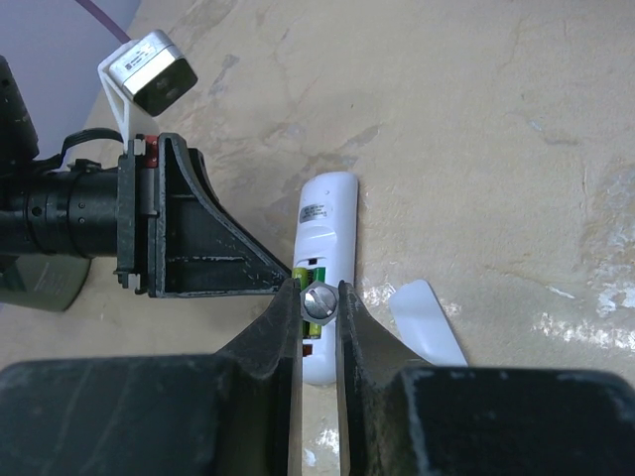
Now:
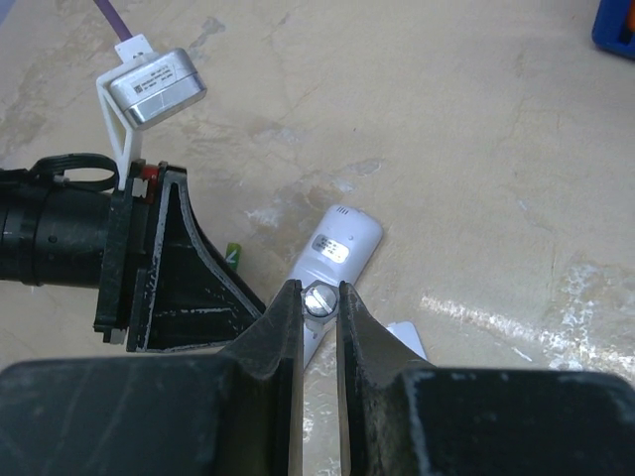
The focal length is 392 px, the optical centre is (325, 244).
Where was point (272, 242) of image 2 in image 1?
[284, 230]
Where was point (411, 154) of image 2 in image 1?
[408, 111]
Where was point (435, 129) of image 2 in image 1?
[429, 80]
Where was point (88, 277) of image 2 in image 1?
moved
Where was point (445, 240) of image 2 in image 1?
[453, 185]
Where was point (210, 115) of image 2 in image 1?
[230, 133]
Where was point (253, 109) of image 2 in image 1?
[263, 117]
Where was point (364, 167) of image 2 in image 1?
[363, 137]
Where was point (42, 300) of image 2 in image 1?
[107, 325]
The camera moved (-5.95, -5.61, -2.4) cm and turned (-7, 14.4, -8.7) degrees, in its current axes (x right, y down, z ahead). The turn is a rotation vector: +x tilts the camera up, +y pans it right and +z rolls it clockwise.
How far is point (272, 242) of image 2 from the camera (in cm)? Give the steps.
Same point in image 1: (284, 230)
Lens distortion: small
With the camera's turn undone = (284, 230) rotated by (7, -14.4, 8.7) degrees = (185, 165)
Disparity in x = 185 − 272 = -87 px
Pixels from centre = 185 − 325 = -140 px
Depth = (focal length × move right − pixels from centre × move ahead) ÷ disparity = (392 × (-5.95) − (-140) × (-2.4)) ÷ (-87) = (-2332.4 − 336) ÷ (-87) = -2668.4 ÷ (-87) = 30.7 cm
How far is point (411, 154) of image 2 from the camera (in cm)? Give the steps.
Same point in image 1: (408, 111)
Lens distortion: small
With the camera's turn undone = (408, 111) rotated by (7, -14.4, 8.7) degrees = (333, 67)
Disparity in y = 67 − 154 = -87 px
Pixels from centre = 67 − 244 = -177 px
Depth = (focal length × move down − pixels from centre × move ahead) ÷ disparity = (392 × (-5.61) − (-177) × (-2.4)) ÷ (-87) = (-2199.12 − 424.8) ÷ (-87) = -2623.92 ÷ (-87) = 30.2 cm
